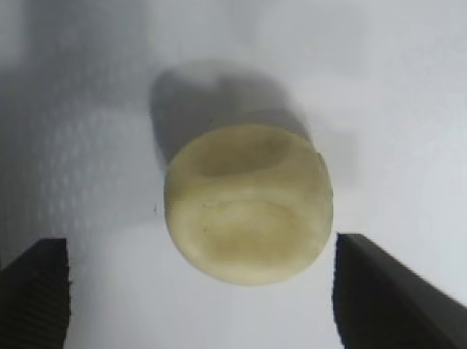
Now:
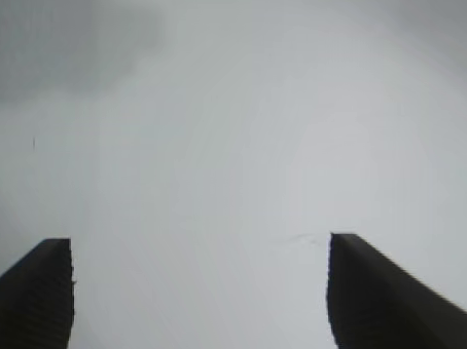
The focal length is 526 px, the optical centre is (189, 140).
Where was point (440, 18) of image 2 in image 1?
out of view
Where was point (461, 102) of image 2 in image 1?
out of view
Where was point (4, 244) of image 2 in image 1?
[133, 308]
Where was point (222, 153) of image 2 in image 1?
[397, 212]
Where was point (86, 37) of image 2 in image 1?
[231, 72]
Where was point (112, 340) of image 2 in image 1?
out of view
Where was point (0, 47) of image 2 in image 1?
[140, 87]
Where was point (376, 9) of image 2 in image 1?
out of view
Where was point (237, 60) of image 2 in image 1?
[415, 93]
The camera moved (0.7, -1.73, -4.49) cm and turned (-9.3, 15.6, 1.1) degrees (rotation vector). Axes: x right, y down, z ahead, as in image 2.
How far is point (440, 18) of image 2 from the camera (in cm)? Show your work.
Match in image 1: out of view, so can't triangulate
Depth ≈ 29.6 cm
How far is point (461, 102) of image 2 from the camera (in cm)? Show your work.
Match in image 1: out of view, so can't triangulate
Depth ≈ 30.8 cm
